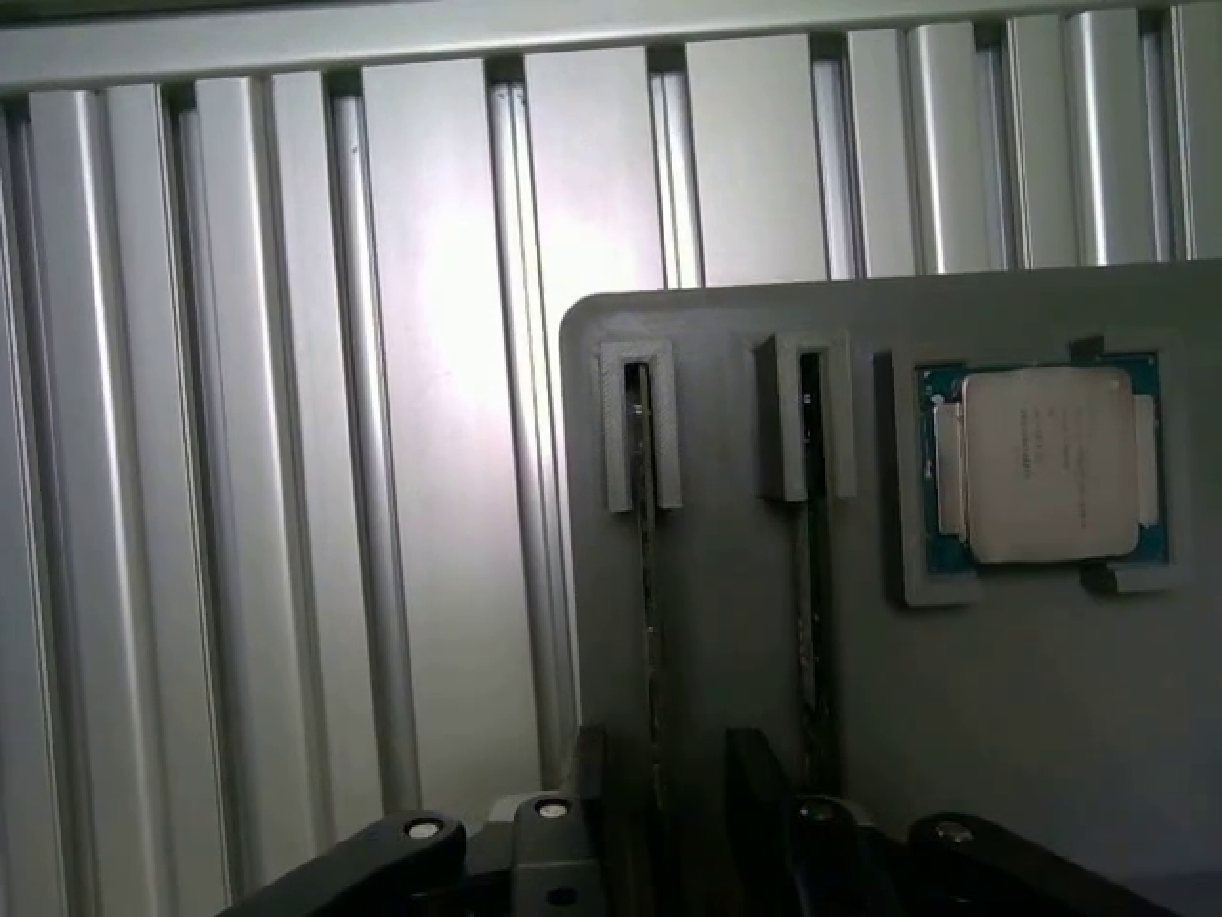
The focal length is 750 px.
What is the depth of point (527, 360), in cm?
18.6
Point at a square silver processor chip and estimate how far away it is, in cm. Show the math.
Pixel: (1051, 430)
Opposite edges: (1047, 367), (1053, 560)
Size in the image = √((1053 − 1047)² + (560 − 367)²) = 193 px
Physical size ≈ 4.2 cm
Distance from the camera = focal length × physical size ÷ size in the image = 750 × 4.2 ÷ 193 = 16.3 cm
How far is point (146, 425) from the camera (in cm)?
18.5
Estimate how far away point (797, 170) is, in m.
0.184
